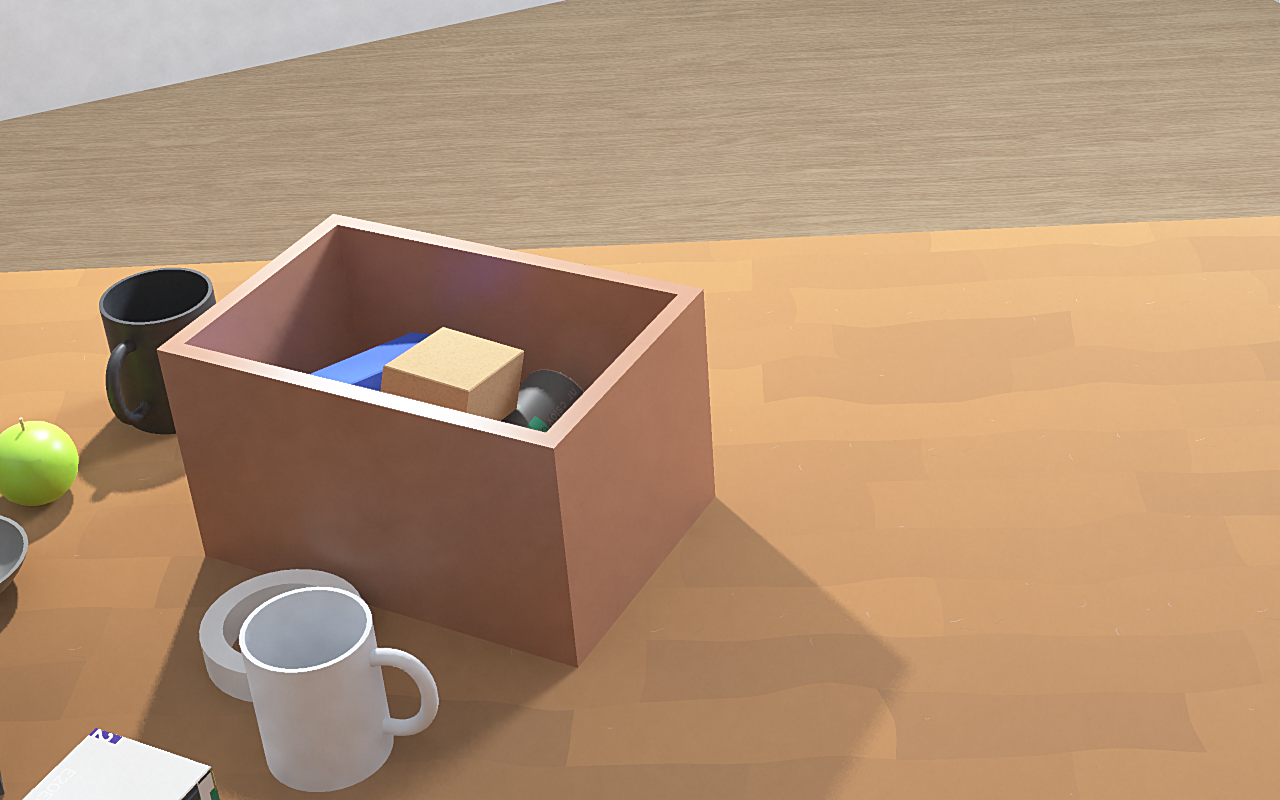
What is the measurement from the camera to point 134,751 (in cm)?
115.9

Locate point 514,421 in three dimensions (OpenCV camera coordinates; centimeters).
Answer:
(-8.4, 1.4, 132.0)

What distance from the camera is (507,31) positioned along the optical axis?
455.3 cm

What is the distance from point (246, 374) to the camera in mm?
1260

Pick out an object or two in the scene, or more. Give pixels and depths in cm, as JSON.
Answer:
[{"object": "box", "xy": [458, 374], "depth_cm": 126.1}]

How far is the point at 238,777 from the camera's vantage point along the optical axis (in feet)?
3.914

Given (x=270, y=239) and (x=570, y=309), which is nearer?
(x=570, y=309)

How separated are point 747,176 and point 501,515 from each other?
2.707 m

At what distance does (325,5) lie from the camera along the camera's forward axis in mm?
4472

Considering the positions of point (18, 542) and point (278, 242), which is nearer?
point (18, 542)

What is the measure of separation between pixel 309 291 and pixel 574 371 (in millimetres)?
199

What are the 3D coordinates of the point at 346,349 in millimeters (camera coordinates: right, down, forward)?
(-217, -37, 1463)

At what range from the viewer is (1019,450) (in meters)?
1.423

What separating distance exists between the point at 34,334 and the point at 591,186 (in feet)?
7.469

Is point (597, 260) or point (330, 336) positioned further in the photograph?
point (597, 260)

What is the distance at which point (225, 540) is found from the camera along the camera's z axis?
1.362 metres

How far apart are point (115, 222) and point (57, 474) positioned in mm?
2560

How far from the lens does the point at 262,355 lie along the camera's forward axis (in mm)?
1373
